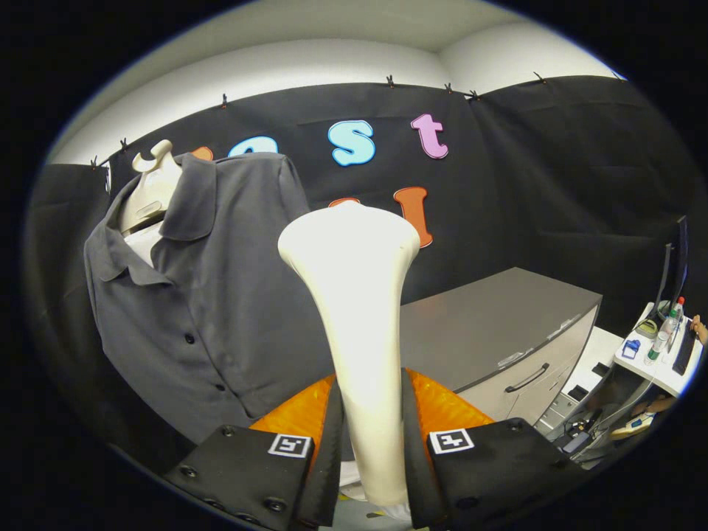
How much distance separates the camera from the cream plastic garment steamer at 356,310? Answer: 0.115 meters
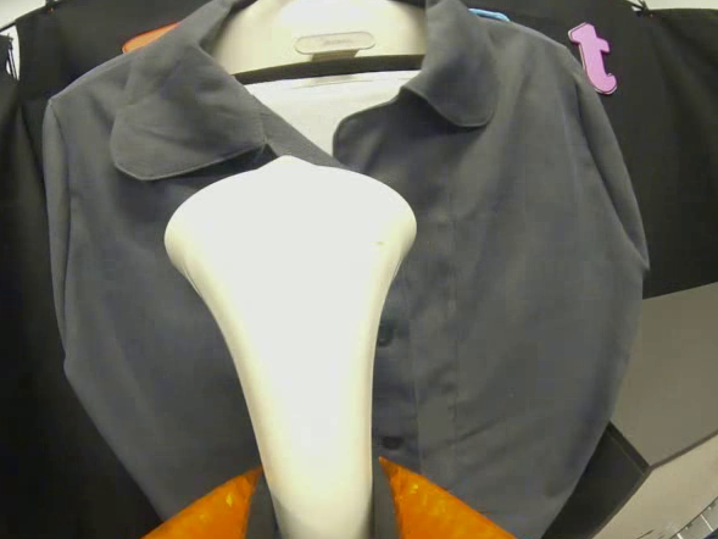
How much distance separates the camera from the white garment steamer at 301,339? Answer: 0.115 meters
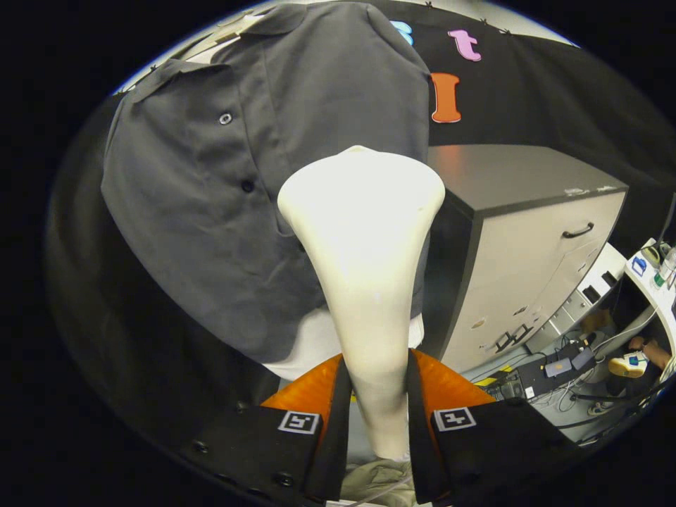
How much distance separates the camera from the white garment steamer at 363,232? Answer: 0.114 meters
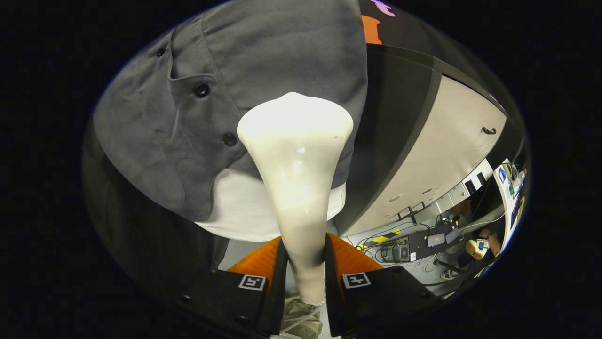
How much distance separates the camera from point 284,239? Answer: 0.123 meters
